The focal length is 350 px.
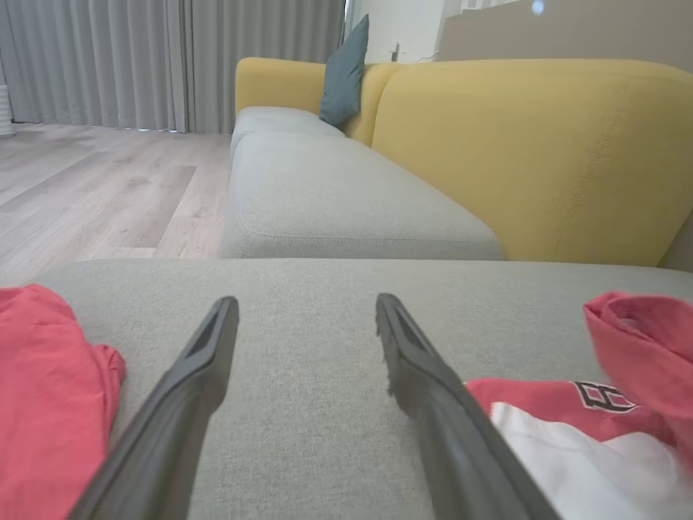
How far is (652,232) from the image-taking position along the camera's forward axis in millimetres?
731

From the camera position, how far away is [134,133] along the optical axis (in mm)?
3015

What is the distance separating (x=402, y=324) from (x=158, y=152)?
113.64 inches

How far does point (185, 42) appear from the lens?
3.060 meters

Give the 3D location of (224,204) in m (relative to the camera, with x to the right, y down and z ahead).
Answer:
(-0.595, -0.271, 1.686)

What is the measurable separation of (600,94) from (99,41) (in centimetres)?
380.1

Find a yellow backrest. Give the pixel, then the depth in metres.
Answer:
(550, 144), 0.717 metres

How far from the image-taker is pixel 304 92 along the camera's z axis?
2654 mm

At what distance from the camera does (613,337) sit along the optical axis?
177mm

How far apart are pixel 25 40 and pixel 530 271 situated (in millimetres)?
4219

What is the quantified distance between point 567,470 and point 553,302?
0.256m

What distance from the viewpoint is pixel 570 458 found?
0.207 metres

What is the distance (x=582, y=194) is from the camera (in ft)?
2.221

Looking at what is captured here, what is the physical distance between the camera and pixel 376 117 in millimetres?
1654

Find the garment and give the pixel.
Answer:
(650, 360)

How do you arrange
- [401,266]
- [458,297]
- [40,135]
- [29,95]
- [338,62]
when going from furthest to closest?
[29,95] → [40,135] → [338,62] → [401,266] → [458,297]

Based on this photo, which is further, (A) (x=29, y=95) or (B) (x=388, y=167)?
(A) (x=29, y=95)

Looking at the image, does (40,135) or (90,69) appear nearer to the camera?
(40,135)

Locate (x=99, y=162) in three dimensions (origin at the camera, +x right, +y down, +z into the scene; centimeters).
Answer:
(-156.4, -62.7, 207.5)
